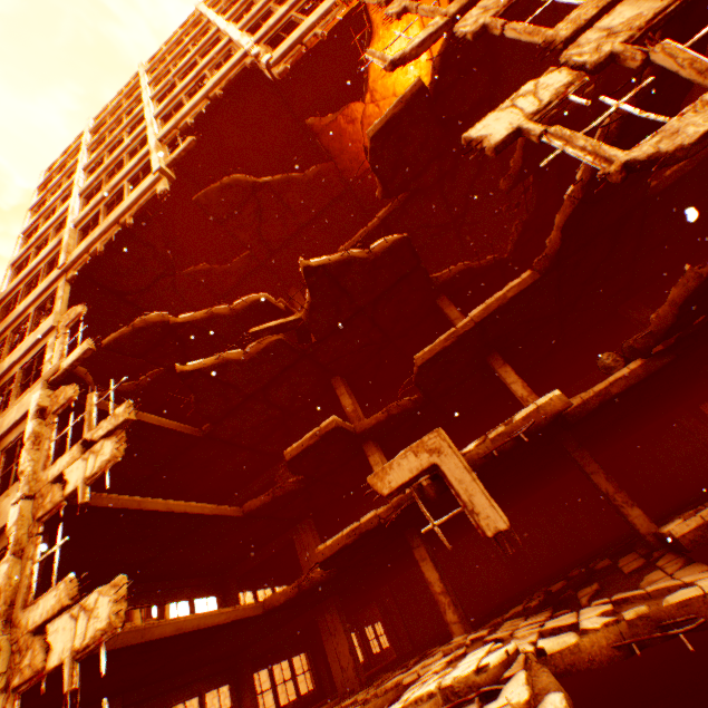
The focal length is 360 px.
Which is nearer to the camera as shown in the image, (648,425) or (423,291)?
(423,291)

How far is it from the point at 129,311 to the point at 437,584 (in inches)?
601

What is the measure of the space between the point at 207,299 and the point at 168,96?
970 centimetres

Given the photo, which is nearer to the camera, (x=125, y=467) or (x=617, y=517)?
(x=125, y=467)

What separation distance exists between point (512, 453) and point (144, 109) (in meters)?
21.1

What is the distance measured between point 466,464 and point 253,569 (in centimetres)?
1593

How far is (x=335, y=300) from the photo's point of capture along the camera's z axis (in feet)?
36.8

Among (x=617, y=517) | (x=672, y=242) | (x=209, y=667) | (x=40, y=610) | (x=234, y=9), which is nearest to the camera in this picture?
(x=40, y=610)

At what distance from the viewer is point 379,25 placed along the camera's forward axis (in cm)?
1167

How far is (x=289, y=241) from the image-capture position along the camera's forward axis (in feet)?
51.9

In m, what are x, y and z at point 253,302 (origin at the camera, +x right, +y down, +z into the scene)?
(-3.59, -1.83, 12.78)

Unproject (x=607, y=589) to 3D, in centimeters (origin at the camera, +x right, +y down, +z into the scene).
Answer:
(533, 496, 750)

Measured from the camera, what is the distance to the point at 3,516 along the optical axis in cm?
758

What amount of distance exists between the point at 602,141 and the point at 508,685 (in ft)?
27.9

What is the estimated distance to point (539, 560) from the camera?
1478 cm

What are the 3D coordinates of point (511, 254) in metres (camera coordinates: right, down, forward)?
(5.81, -3.66, 13.18)

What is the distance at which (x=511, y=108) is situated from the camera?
5444 millimetres

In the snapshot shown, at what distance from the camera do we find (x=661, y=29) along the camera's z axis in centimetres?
546

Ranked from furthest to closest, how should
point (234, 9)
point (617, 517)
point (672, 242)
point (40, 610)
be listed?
point (234, 9), point (617, 517), point (672, 242), point (40, 610)

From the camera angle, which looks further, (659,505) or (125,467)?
(659,505)

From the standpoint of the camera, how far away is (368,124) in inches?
538

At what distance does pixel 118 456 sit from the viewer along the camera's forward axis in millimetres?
6793

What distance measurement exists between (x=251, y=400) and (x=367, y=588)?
33.2 feet
